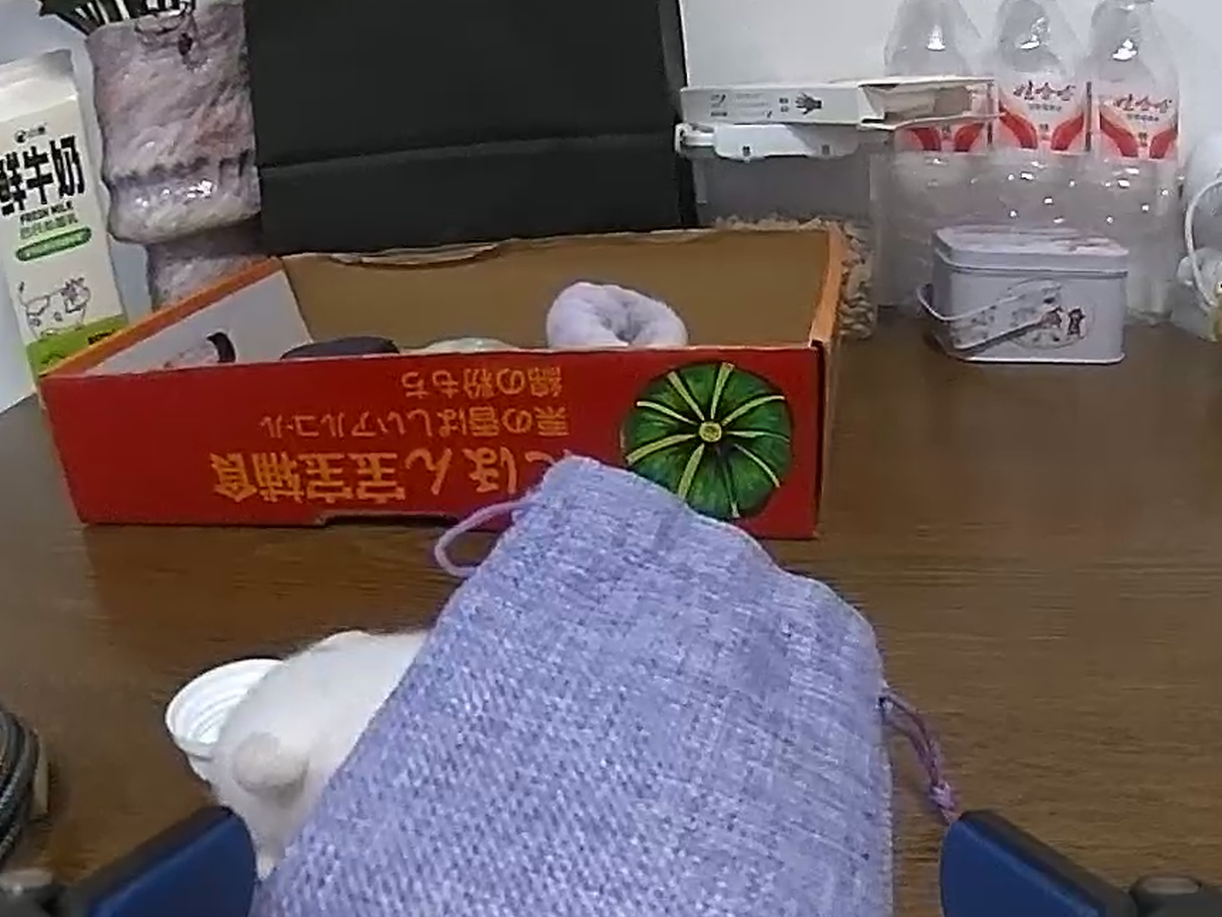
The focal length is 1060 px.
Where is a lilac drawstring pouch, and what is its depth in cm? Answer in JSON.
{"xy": [593, 868], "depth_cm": 15.8}
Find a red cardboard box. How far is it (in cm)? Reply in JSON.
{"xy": [168, 432], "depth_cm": 39.6}
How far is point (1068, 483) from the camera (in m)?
0.387
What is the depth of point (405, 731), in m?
0.179
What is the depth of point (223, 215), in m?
0.593
